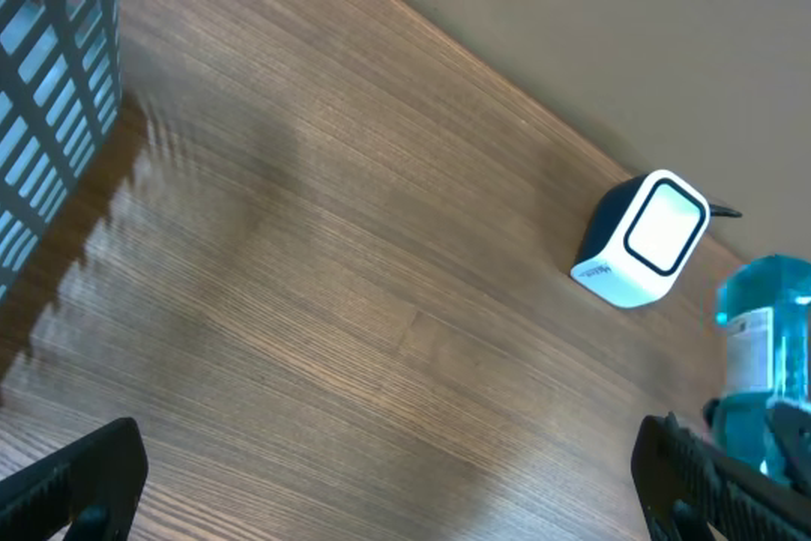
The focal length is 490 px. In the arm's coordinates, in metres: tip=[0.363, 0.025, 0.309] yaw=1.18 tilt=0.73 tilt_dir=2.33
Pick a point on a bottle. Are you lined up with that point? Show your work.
Bottle: pixel (766, 338)
Spot straight below the gripper: (251, 387)
Offset right in the image ≈ 0.300 m
Offset up in the image ≈ 0.036 m
Image right, in the arm's axes = (cos(yaw), sin(yaw)) = (cos(1.18), sin(1.18)) = (0.381, 0.925)
Image up, in the arm's axes = (-sin(yaw), cos(yaw)) = (-0.925, 0.381)
Move = offset right × image right + offset up × image up = 0.300 × (0.381, 0.925) + 0.036 × (-0.925, 0.381) = (0.081, 0.291) m
Target = tip + move = (0.363, 0.025) + (0.081, 0.291) = (0.444, 0.316) m
Length of the move = √(0.081² + 0.291²) = 0.302 m
Lined up (within 0.02 m)? 0.302 ≥ 0.02, so no
